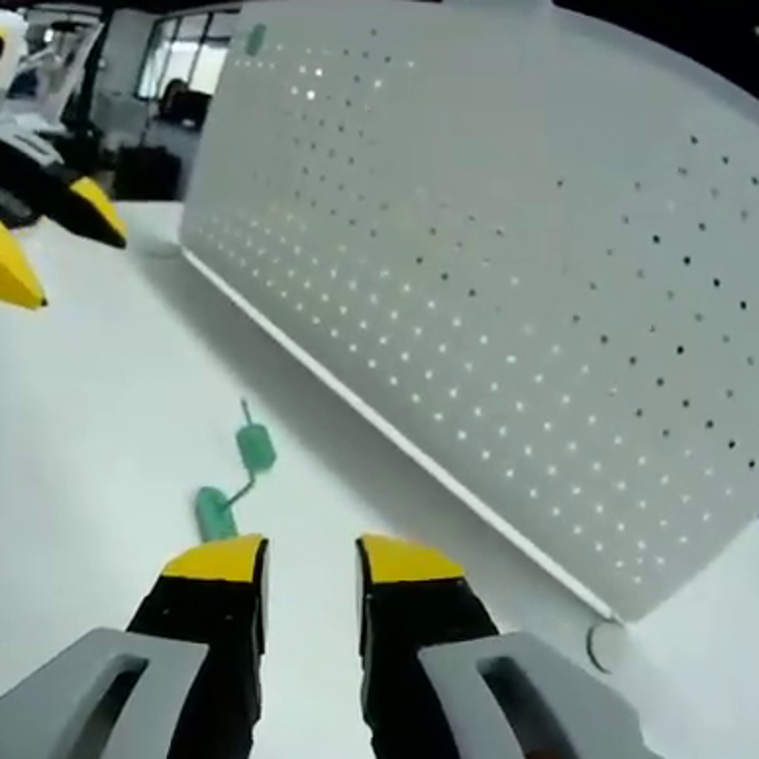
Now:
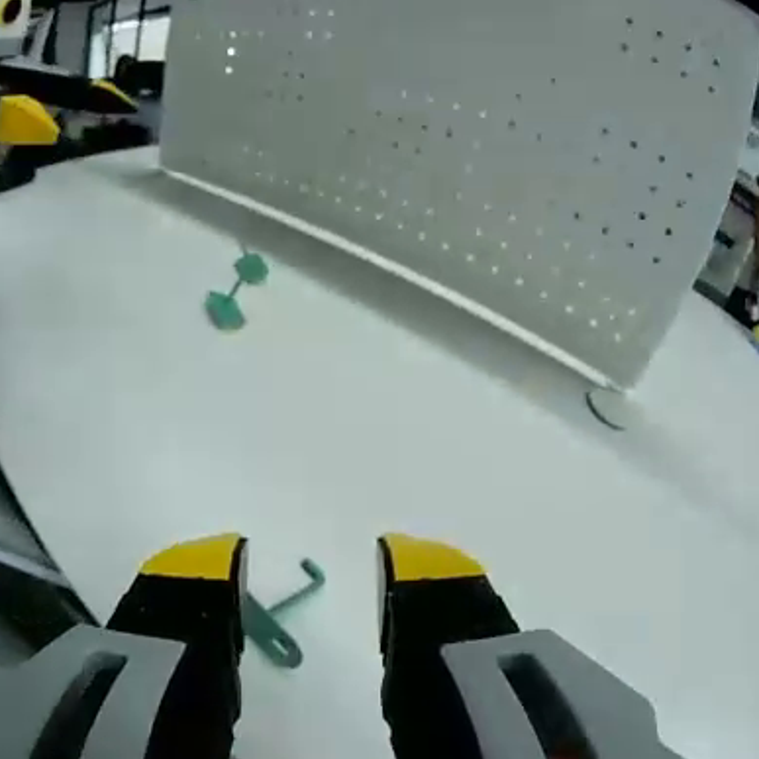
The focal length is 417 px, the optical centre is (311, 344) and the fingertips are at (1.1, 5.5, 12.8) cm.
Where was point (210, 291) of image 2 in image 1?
[204, 484]
